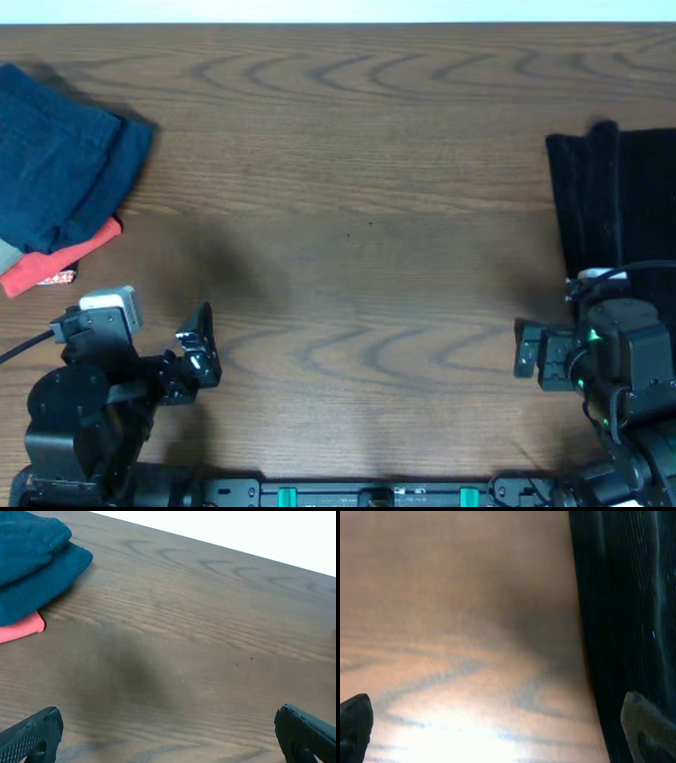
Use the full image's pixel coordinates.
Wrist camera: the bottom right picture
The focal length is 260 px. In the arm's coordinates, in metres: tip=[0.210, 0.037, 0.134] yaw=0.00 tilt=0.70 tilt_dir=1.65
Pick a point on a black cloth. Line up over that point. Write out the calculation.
Black cloth: pixel (630, 637)
Spot straight below the gripper: (505, 699)
Error right in the image ≈ 0.120 m
Error up in the image ≈ 0.057 m
Image right, in the arm's axes = (cos(yaw), sin(yaw)) = (cos(0.00), sin(0.00)) = (1.000, 0.000)
Image up, in the arm's axes = (-sin(yaw), cos(yaw)) = (0.000, 1.000)
Move = error right · image right + error up · image up = 0.120 · (1.000, 0.000) + 0.057 · (0.000, 1.000) = (0.120, 0.057) m
Target = tip + move = (0.210, 0.037) + (0.120, 0.057) = (0.330, 0.094) m
Length of the move = √(0.120² + 0.057²) = 0.133 m
Lined up before moving (within 0.02 m)? 0.133 ≥ 0.02, so no
